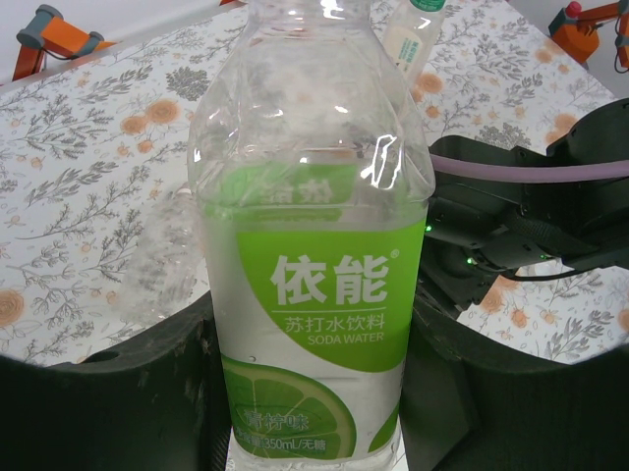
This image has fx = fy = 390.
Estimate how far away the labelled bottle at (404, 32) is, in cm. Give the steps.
True size ≈ 5.9 cm
Endpoints: (388, 25), (433, 45)
Size in the image = sqrt((433 - 388)^2 + (45 - 25)^2) = 49 px
Depth = focal length * true size / size in the image = 390 * 5.9 / 49 = 47.0 cm
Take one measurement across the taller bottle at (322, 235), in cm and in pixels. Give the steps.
True size ≈ 5.0 cm
Endpoints: (204, 235), (422, 235)
Size in the image = 422 - 204 = 218 px
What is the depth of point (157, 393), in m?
0.07
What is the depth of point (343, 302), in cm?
8.7
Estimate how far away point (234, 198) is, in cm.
8.1
